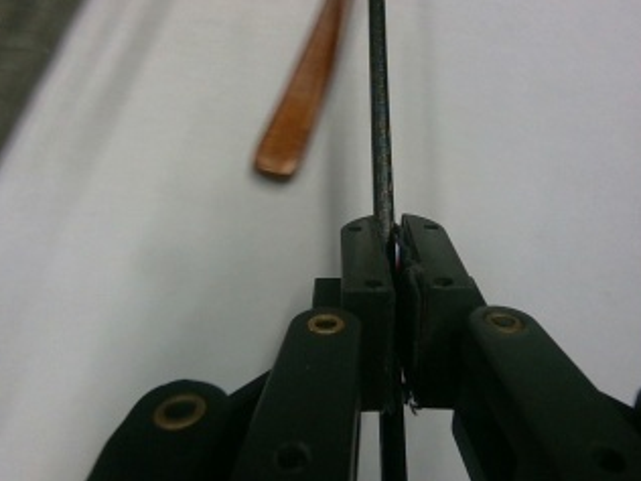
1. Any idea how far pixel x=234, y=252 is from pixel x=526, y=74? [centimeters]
About 12.5 centimeters
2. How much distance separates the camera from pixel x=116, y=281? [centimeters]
About 14.6 centimeters
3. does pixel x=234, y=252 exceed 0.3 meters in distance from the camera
No
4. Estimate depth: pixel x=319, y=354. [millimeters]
About 66 millimeters
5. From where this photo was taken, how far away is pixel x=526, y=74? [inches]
About 6.3 inches
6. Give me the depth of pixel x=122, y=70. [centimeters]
About 17.3 centimeters
